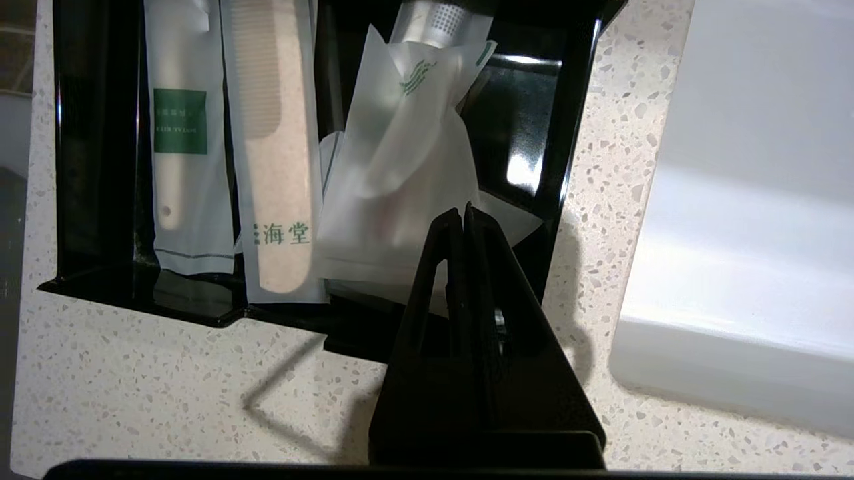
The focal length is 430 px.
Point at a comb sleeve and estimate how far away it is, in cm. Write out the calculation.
Position in the image: (277, 167)
Opposite edges: (234, 152), (318, 150)
Size in the image = sqrt((318 - 234)^2 + (152 - 150)^2) = 84 px
Real size: about 3.7 cm
Distance = focal length * real size / size in the image = 430 * 3.7 / 84 = 18.9 cm
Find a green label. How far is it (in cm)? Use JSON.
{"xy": [180, 133], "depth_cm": 19.6}
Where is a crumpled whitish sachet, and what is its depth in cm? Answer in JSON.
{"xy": [400, 187], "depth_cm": 16.2}
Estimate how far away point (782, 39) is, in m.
0.188
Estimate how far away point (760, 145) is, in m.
0.195
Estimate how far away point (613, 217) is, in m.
0.203
